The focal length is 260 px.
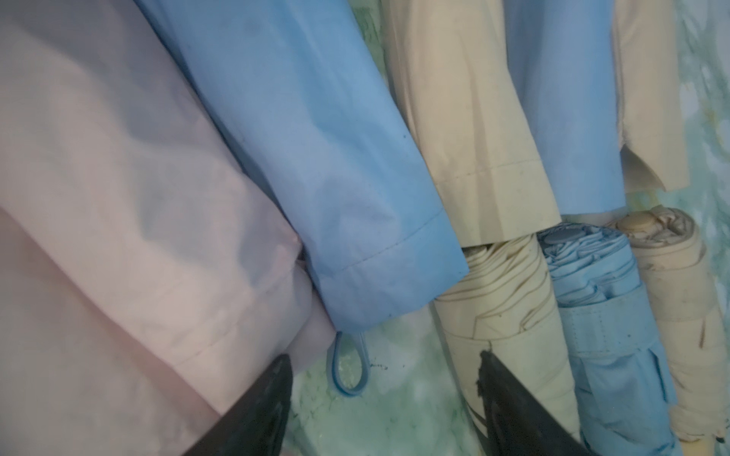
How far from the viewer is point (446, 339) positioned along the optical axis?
0.144m

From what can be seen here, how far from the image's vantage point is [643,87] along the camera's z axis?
0.154m

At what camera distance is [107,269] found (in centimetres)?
7.7

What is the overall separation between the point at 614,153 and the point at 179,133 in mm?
204

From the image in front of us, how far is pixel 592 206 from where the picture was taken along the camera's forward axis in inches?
5.29

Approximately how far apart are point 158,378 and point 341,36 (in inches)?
5.22

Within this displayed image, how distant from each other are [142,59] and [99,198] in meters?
0.043

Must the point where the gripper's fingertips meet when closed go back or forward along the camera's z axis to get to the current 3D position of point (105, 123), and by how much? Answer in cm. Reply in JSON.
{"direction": "back", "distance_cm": 2.0}

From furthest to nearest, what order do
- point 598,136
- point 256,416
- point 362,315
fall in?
point 598,136 → point 362,315 → point 256,416

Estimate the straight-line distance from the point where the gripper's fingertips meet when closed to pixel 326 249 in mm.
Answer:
46

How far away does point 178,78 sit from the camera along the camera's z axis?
88 mm

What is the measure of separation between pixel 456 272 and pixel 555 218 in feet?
0.210

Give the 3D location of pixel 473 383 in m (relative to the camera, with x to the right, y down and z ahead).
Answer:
(0.050, 0.078, 0.133)

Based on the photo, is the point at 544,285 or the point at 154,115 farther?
the point at 544,285

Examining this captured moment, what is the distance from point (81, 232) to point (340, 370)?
117mm

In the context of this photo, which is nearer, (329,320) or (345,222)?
(345,222)

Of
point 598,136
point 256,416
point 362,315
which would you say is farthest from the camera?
point 598,136

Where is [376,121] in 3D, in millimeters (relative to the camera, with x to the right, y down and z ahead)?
(0, -37, 99)

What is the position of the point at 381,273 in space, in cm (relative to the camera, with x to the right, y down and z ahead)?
(0.2, 1.7, 9.6)

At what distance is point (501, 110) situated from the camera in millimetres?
113

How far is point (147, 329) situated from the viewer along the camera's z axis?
81 millimetres

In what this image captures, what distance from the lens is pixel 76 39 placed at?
2.82 inches

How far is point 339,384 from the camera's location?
0.448 feet

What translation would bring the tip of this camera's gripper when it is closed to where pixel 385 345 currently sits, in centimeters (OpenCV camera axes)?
(0.5, 1.4, 5.1)

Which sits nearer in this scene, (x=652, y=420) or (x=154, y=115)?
(x=154, y=115)

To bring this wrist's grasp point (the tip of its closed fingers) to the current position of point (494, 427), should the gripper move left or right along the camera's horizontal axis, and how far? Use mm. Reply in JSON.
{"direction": "right", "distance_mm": 39}
